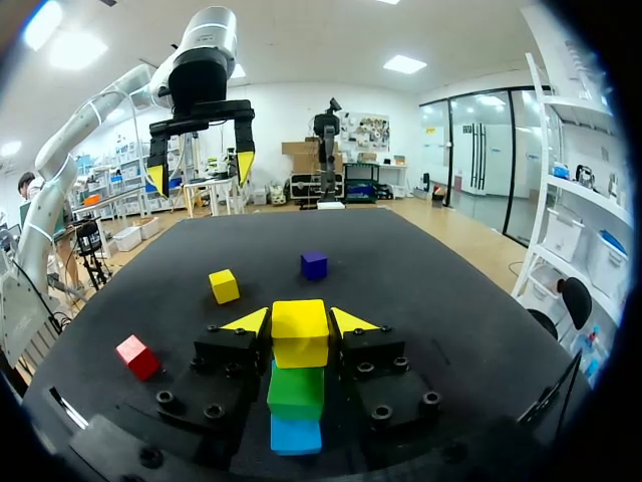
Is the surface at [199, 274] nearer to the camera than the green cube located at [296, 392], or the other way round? The green cube located at [296, 392].
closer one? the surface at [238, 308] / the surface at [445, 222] The surface at [238, 308].
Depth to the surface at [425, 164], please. Approximately 4.26 m.
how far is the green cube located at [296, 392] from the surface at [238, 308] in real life Approximately 0.17 m.
